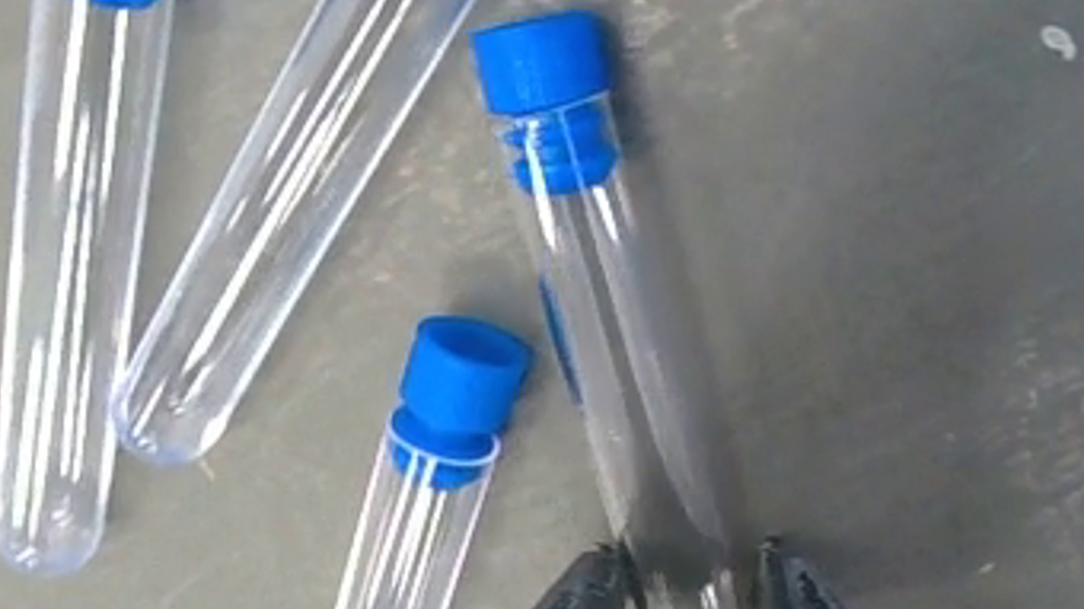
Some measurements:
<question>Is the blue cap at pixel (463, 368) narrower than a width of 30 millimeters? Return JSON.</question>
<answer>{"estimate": true}</answer>
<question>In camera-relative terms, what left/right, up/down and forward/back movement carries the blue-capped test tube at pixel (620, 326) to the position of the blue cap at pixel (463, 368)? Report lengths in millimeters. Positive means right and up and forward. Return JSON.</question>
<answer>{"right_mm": -17, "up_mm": -5, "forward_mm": -4}</answer>
